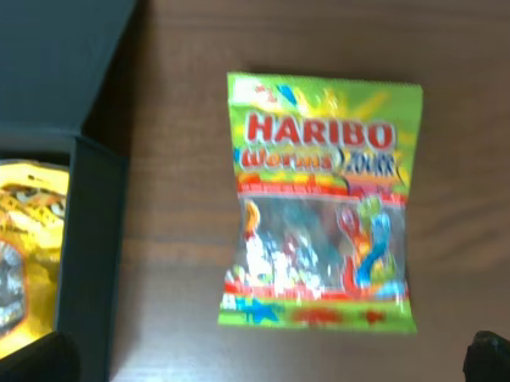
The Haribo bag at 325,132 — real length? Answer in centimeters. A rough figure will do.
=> 18
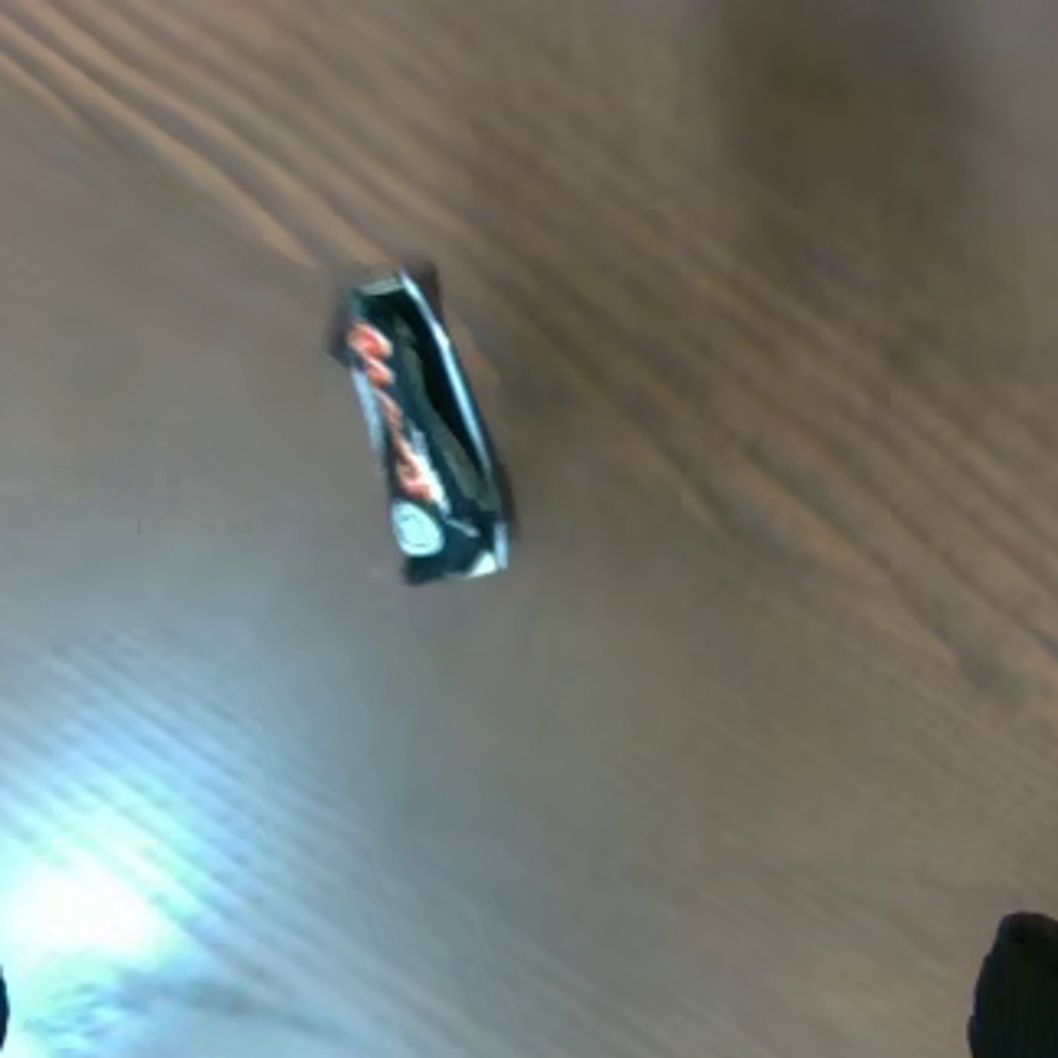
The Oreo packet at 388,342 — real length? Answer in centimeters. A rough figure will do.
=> 8
